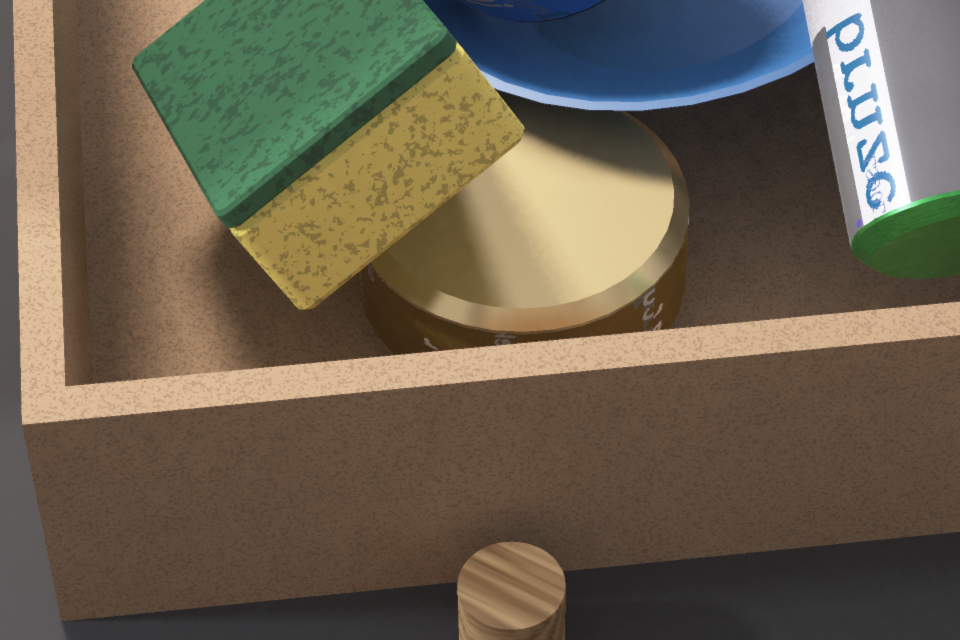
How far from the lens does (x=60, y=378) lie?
0.689 m

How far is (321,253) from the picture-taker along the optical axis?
2.372ft

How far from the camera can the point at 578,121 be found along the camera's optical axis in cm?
79.1

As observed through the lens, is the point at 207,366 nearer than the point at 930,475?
No

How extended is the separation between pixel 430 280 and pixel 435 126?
0.052 meters

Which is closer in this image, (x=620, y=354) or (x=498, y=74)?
(x=620, y=354)

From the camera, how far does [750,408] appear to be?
27.77 inches

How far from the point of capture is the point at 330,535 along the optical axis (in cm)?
72.4

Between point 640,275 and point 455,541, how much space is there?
0.271 ft

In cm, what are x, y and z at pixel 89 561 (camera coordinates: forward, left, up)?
(72.1, 9.1, -5.7)

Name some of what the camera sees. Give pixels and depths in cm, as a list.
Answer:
- can (542,242): 76.4 cm
- cylinder (511,594): 70.9 cm

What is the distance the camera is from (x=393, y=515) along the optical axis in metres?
0.721

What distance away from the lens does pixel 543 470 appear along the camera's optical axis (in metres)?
0.714

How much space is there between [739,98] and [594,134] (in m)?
0.072

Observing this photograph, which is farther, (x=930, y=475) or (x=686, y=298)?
(x=686, y=298)

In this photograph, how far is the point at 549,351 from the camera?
692 millimetres

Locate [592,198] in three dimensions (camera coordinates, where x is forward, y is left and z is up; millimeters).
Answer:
(774, -28, 31)

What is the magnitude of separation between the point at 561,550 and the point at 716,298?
95 millimetres
